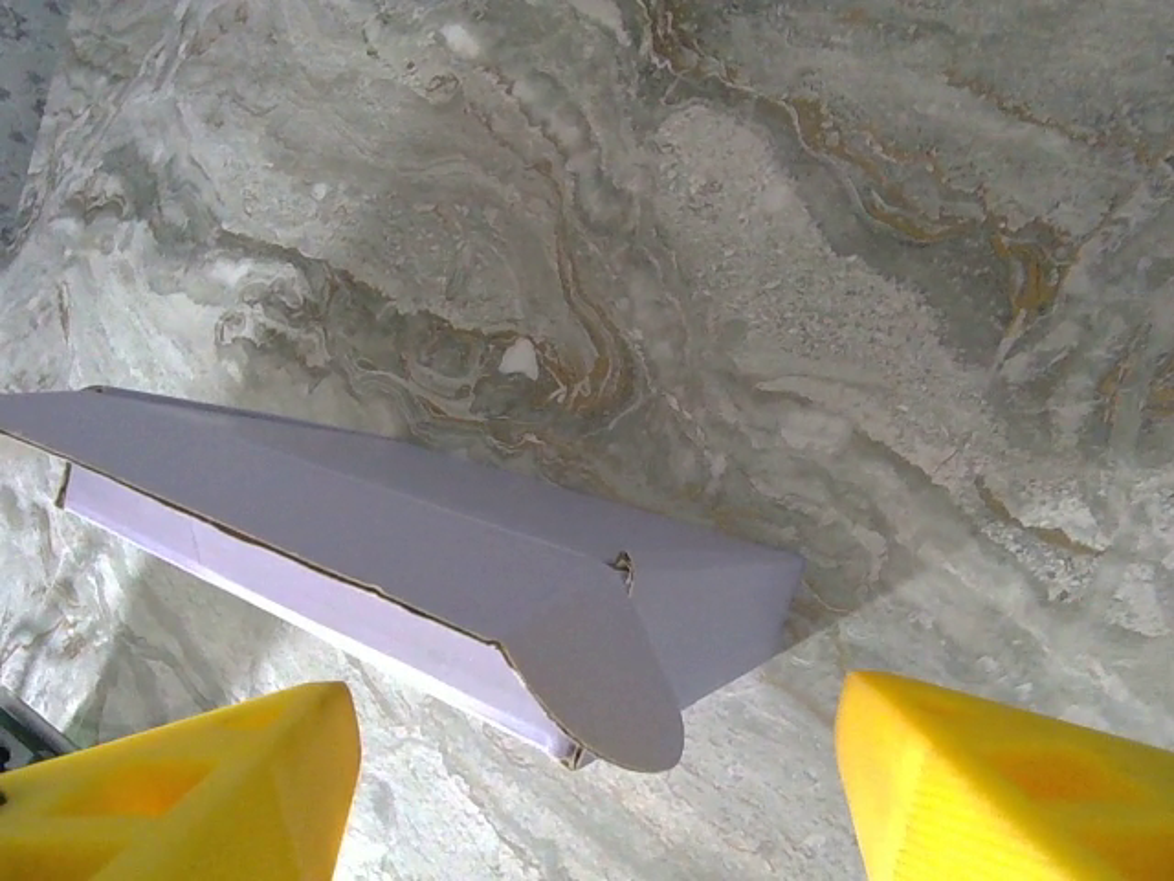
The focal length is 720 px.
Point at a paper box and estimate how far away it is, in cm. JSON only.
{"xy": [569, 615], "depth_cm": 12.0}
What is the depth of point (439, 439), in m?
0.339
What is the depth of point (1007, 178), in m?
0.239
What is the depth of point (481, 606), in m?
0.116
